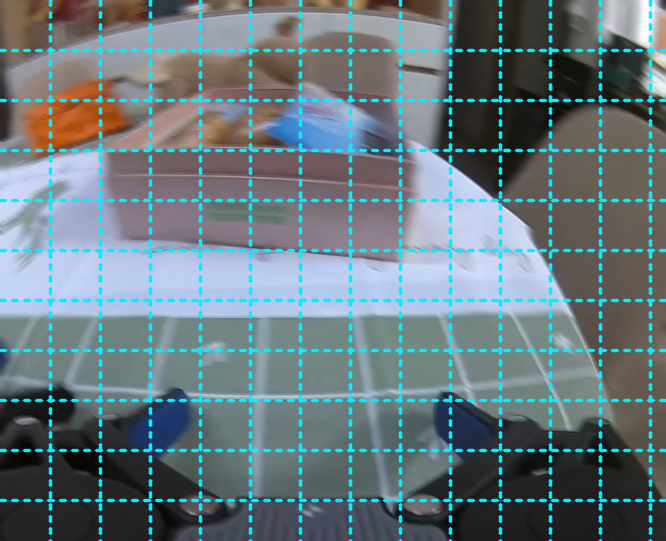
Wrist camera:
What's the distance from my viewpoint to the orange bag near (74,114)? 405 mm
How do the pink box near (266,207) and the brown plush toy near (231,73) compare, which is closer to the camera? the pink box
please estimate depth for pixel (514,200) 677 mm
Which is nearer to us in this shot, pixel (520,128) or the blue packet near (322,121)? the blue packet near (322,121)
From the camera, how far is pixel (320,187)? 203 mm
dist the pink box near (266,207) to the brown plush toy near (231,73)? 325 mm
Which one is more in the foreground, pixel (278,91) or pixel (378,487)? pixel (378,487)
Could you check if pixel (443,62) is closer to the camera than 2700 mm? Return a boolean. true
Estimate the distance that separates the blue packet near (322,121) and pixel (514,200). 576 mm
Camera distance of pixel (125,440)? 68 mm
